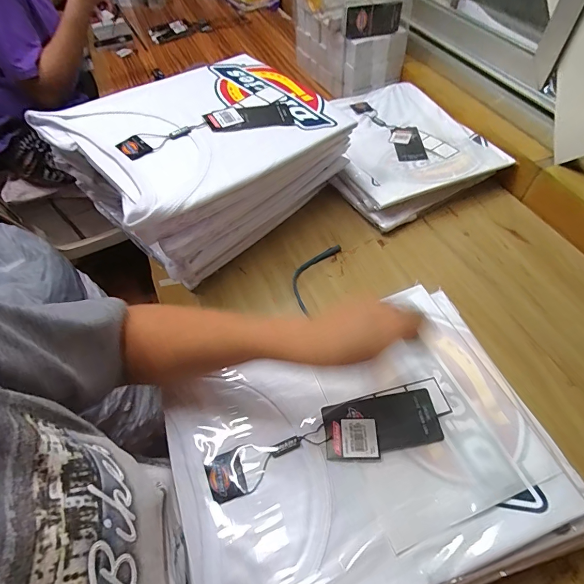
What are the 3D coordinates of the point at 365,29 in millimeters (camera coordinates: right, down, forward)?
(142, -511, 712)

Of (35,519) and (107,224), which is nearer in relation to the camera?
(35,519)

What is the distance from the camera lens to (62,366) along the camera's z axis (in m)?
0.241

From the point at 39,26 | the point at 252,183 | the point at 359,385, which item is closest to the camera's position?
the point at 359,385

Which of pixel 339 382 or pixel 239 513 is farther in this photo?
pixel 339 382

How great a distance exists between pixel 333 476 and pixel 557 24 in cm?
71.5

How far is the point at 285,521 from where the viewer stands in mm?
309

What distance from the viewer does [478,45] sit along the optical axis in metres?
0.698

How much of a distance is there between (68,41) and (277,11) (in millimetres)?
674

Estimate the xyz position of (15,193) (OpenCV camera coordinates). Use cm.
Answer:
(-82.1, -29.2, 108.6)

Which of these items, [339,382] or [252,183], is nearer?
[339,382]

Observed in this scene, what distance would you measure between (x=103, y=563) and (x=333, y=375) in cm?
25.0

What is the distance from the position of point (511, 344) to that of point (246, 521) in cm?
38.2

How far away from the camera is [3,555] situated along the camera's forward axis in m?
0.148

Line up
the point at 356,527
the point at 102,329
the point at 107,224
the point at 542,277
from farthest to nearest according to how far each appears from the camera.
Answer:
1. the point at 107,224
2. the point at 542,277
3. the point at 356,527
4. the point at 102,329

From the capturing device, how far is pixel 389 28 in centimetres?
71.9

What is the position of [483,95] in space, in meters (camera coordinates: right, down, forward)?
(0.366, -0.376, 0.699)

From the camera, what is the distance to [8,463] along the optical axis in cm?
16.6

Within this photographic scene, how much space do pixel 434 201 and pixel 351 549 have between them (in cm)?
52.8

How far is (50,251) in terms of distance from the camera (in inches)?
28.39

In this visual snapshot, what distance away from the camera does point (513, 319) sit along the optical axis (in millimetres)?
499

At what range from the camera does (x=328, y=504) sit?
318mm

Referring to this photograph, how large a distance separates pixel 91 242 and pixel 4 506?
130.1 centimetres
